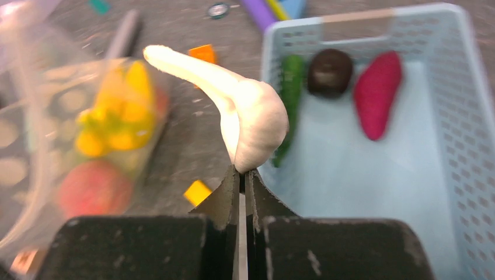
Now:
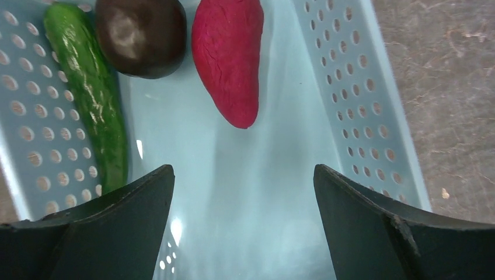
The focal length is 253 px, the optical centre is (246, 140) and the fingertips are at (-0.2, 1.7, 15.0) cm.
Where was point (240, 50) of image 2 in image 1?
[384, 90]
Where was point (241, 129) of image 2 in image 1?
[370, 139]
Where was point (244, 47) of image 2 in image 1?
[388, 90]
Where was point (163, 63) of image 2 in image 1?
[336, 90]
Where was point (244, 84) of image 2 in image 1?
[381, 110]
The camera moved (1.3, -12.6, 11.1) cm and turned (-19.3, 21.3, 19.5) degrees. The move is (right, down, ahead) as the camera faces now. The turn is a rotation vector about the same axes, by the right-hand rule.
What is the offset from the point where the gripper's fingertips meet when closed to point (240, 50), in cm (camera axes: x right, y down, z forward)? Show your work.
Same point in image 1: (384, 90)
Lens distortion: small
Without the rotation = (384, 90) rotated by (19.3, -21.3, -19.5) degrees = (252, -28)
Parallax in y = -28 - 50 = -78 px
Pixels from centre = -28 - 140 = -168 px
Depth = (focal length * move down - pixels from centre * move ahead) / parallax = (253 * (-12.6) - (-168) * 11.1) / (-78) = (-3187.8 - (-1864.8)) / (-78) = -1323 / (-78) = 17.0 cm
Right of the camera = (x - centre x) * depth / focal length = (240 - 246) * 17.0 / 253 = -0.4 cm
Down from the camera = (y - centre y) * depth / focal length = (50 - 140) * 17.0 / 253 = -6.0 cm
Offset = (right, down, depth) - fingertips = (-0.4, -6.0, 17.0) - (-0.2, 1.7, 15.0) = (-0.2, -7.7, 2.0) cm
Would the fingertips close on that exact spot? no
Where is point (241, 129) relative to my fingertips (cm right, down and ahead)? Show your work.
Same point in image 1: (370, 139)
Lens distortion: small
Without the rotation = (370, 139) rotated by (19.3, -21.3, -19.5) degrees = (252, 30)
Parallax in y = 30 - 129 = -99 px
Pixels from centre = 30 - 140 = -110 px
Depth = (focal length * move down - pixels from centre * move ahead) / parallax = (253 * (-12.6) - (-110) * 11.1) / (-99) = (-3187.8 - (-1221)) / (-99) = -1966.8 / (-99) = 19.9 cm
Right of the camera = (x - centre x) * depth / focal length = (241 - 246) * 19.9 / 253 = -0.4 cm
Down from the camera = (y - centre y) * depth / focal length = (129 - 140) * 19.9 / 253 = -0.9 cm
Offset = (right, down, depth) - fingertips = (-0.4, -0.9, 19.9) - (-0.2, 1.7, 15.0) = (-0.2, -2.6, 4.9) cm
Would the fingertips close on that exact spot? no
